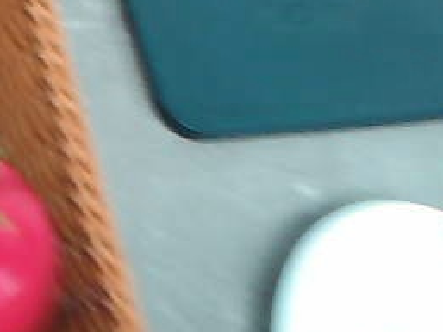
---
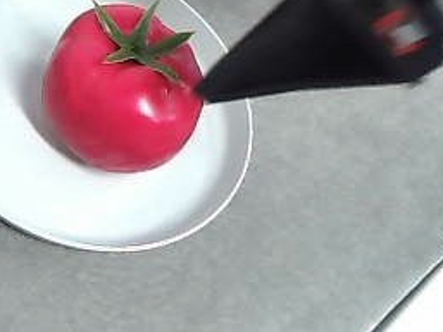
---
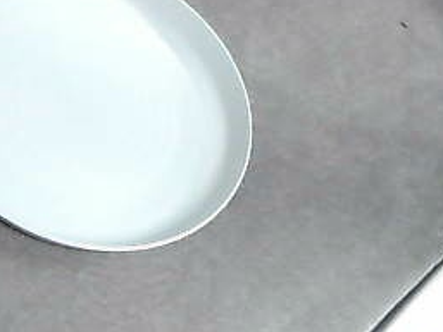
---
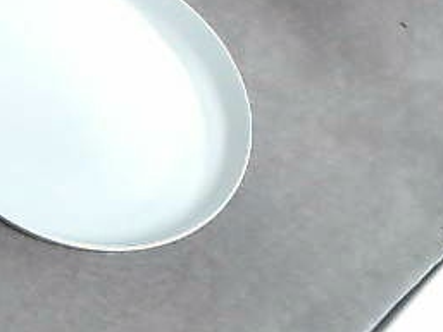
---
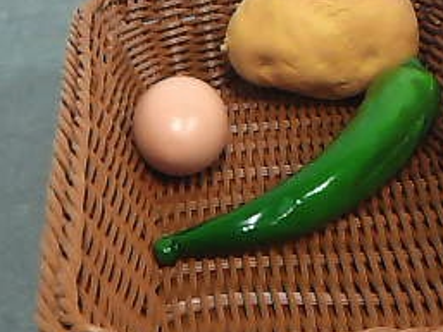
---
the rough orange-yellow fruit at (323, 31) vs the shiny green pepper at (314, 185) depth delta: 6.2 cm
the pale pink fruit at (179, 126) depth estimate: 33.8 cm
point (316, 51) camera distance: 38.2 cm
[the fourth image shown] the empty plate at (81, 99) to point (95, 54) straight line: 3.3 cm
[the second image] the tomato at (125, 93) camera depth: 36.9 cm
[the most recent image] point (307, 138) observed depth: 39.1 cm
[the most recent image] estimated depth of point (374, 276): 30.4 cm
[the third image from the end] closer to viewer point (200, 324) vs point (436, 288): point (200, 324)
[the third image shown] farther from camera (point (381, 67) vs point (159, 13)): point (381, 67)
